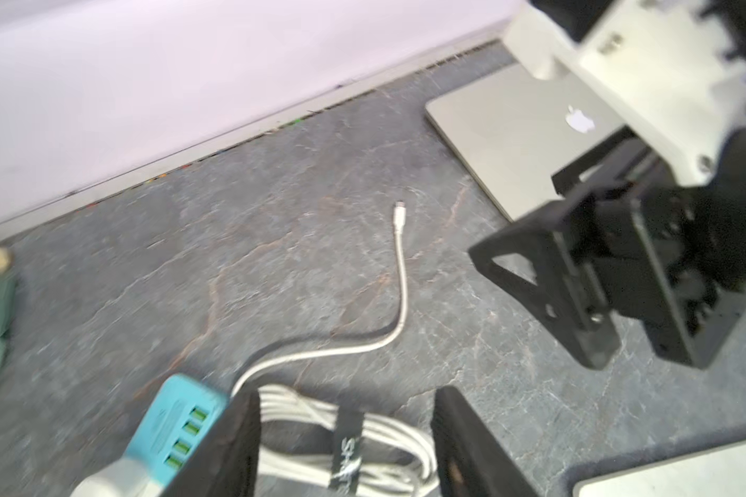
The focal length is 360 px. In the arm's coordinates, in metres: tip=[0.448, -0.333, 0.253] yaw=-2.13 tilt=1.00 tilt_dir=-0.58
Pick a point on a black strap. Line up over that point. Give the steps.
Black strap: at (343, 447)
Going straight down, the gripper lands at: (329, 423)
Gap right in the image ≈ 0.011 m
Gap up in the image ≈ -0.014 m
Image right, in the arm's axes = (cos(yaw), sin(yaw)) = (cos(-2.13), sin(-2.13)) = (-0.531, -0.848)
Image up, in the arm's axes = (-sin(yaw), cos(yaw)) = (0.848, -0.531)
Move = gap right × image right + gap up × image up = 0.011 × (-0.531, -0.848) + (-0.014) × (0.848, -0.531) = (-0.018, -0.002) m
Goal = tip + move = (0.448, -0.333) + (-0.018, -0.002) = (0.430, -0.335) m
Distance to move = √((-0.018)² + (-0.002)²) = 0.018 m
Lined up to begin with (within 0.02 m)? 0.018 < 0.02, so yes
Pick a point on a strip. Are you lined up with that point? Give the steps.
Strip: at (170, 404)
Going straight down, the gripper lands at: (329, 423)
Gap right in the image ≈ -0.123 m
Gap up in the image ≈ 0.013 m
Image right, in the arm's axes = (cos(yaw), sin(yaw)) = (cos(-2.13), sin(-2.13)) = (-0.531, -0.848)
Image up, in the arm's axes = (-sin(yaw), cos(yaw)) = (0.848, -0.531)
Move = gap right × image right + gap up × image up = -0.123 × (-0.531, -0.848) + 0.013 × (0.848, -0.531) = (0.076, 0.097) m
Goal = tip + move = (0.448, -0.333) + (0.076, 0.097) = (0.524, -0.236) m
Distance to move = √(0.076² + 0.097²) = 0.123 m
Lined up (within 0.02 m)? 0.123 ≥ 0.02, so no
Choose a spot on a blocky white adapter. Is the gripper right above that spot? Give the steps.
Blocky white adapter: at (103, 491)
Going straight down, the gripper lands at: (329, 423)
Gap right in the image ≈ -0.143 m
Gap up in the image ≈ -0.035 m
Image right, in the arm's axes = (cos(yaw), sin(yaw)) = (cos(-2.13), sin(-2.13)) = (-0.531, -0.848)
Image up, in the arm's axes = (-sin(yaw), cos(yaw)) = (0.848, -0.531)
Move = gap right × image right + gap up × image up = -0.143 × (-0.531, -0.848) + (-0.035) × (0.848, -0.531) = (0.046, 0.140) m
Goal = tip + move = (0.448, -0.333) + (0.046, 0.140) = (0.494, -0.193) m
Distance to move = √(0.046² + 0.140²) = 0.147 m
Lined up (within 0.02 m)? 0.147 ≥ 0.02, so no
